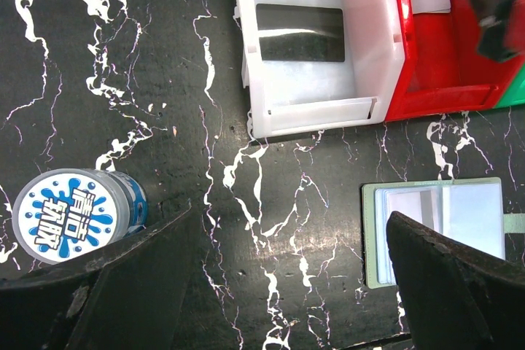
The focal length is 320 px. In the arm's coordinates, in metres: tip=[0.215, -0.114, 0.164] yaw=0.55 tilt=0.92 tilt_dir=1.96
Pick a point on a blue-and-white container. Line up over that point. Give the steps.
Blue-and-white container: at (79, 209)
Where the gripper would land: (260, 200)
Gap right in the image ~ -0.125 m
Gap up in the image ~ -0.001 m
Image right, in the arm's axes = (cos(yaw), sin(yaw)) = (cos(0.55), sin(0.55)) = (0.853, 0.523)
Image up, in the arm's axes = (-sin(yaw), cos(yaw)) = (-0.523, 0.853)
Move = gap right * image right + gap up * image up = -0.125 * (0.853, 0.523) + (-0.001) * (-0.523, 0.853) = (-0.106, -0.066) m
Goal = tip + move = (0.215, -0.114) + (-0.106, -0.066) = (0.109, -0.180) m
Length of the move = sqrt((-0.106)**2 + (-0.066)**2) = 0.125 m
Already lined up (within 0.02 m)? 0.125 >= 0.02, so no
